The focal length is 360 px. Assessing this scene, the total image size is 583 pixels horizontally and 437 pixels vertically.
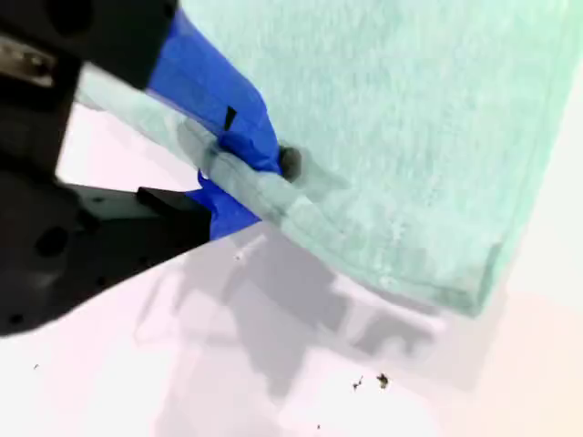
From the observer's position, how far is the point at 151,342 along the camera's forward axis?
0.169 m

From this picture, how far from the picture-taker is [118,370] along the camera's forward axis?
0.173 meters

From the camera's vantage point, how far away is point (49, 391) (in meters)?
0.189
